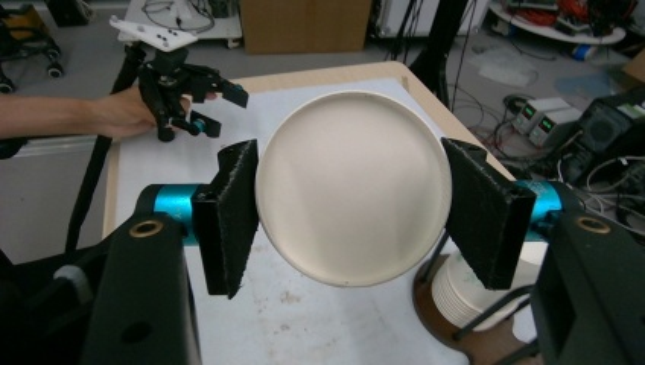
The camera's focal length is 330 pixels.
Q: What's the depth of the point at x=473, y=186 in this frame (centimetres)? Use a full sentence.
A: The range from the camera to the point at x=473, y=186 is 8.7 centimetres.
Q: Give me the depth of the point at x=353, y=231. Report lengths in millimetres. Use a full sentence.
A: The z-distance from the camera to the point at x=353, y=231 is 96 millimetres.
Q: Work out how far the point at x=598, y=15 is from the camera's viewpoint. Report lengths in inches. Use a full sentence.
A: From the viewpoint of this photo, the point at x=598, y=15 is 88.1 inches away.
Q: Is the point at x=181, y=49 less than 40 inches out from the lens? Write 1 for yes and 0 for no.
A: 1
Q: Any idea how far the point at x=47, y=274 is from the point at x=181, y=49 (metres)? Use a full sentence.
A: In the real scene, the point at x=47, y=274 and the point at x=181, y=49 are separated by 0.448 metres, point to point.
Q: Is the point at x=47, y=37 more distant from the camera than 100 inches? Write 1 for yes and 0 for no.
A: 0
